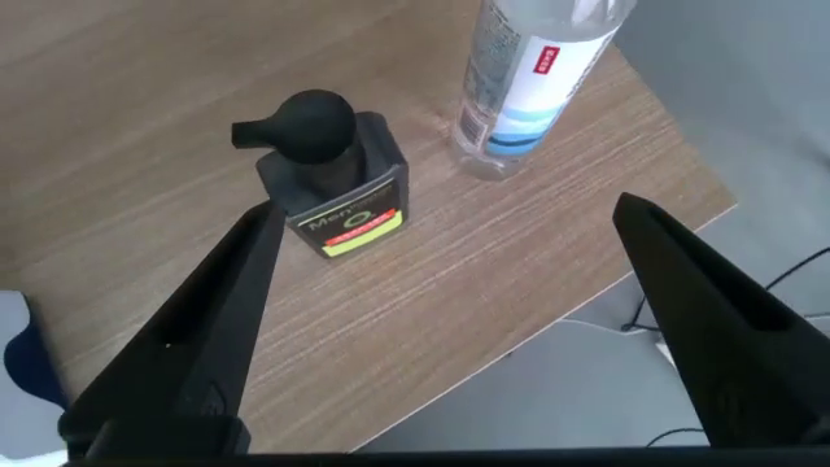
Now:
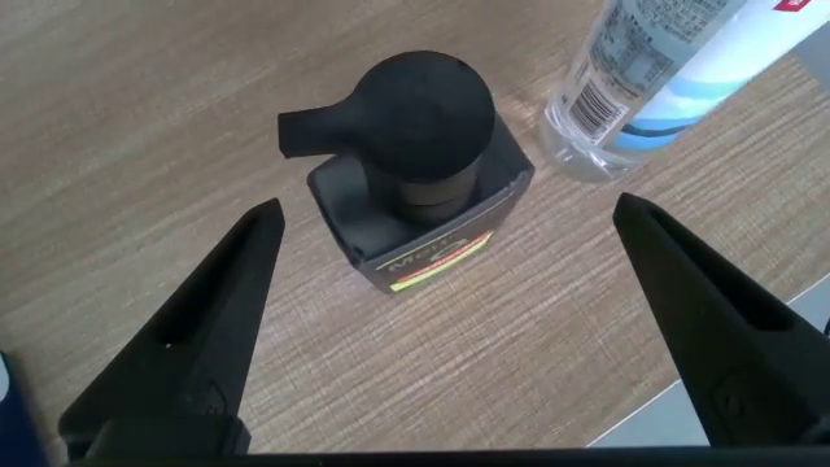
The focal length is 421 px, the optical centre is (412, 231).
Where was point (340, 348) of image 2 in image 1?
[288, 299]
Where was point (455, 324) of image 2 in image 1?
[377, 284]
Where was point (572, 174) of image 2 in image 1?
[473, 173]
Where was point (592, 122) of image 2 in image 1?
[472, 134]
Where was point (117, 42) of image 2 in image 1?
[121, 56]
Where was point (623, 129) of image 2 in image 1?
[489, 140]
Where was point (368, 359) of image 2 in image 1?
[309, 308]
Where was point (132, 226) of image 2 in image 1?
[129, 202]
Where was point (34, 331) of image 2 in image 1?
[48, 281]
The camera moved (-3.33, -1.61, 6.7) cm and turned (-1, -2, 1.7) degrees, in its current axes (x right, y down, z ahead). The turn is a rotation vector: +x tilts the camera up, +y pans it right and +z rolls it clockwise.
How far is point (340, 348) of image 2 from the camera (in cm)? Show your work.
Match in image 1: (288, 299)
Lens distortion: small
Without the rotation = (288, 299) rotated by (1, 2, -1.7) degrees = (306, 294)
Parallax in y = 294 − 348 = -54 px
Pixels from centre = 294 − 231 = 63 px
Depth = (focal length × move down − pixels from centre × move ahead) ÷ parallax = (421 × (-1.61) − 63 × 6.7) ÷ (-54) = (-677.81 − 422.1) ÷ (-54) = -1099.91 ÷ (-54) = 20.4 cm
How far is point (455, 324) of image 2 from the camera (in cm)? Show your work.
Match in image 1: (377, 284)
Lens distortion: small
Without the rotation = (377, 284) rotated by (1, 2, -1.7) degrees = (393, 277)
Parallax in x = 393 − 455 = -62 px
Pixels from centre = 393 − 412 = -19 px
Depth = (focal length × move right − pixels from centre × move ahead) ÷ parallax = (421 × (-3.33) − (-19) × 6.7) ÷ (-62) = (-1401.93 − (-127.3)) ÷ (-62) = -1274.63 ÷ (-62) = 20.6 cm
